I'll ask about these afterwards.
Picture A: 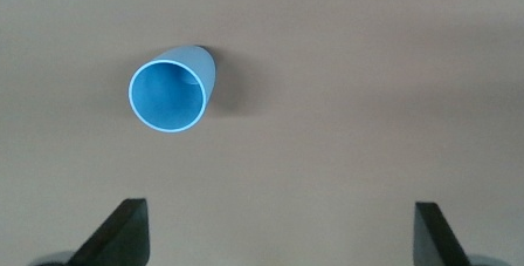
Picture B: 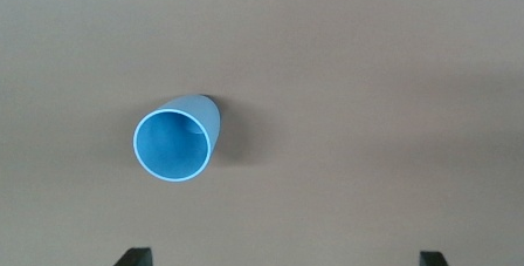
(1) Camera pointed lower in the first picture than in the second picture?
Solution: yes
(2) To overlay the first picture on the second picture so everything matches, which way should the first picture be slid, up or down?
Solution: down
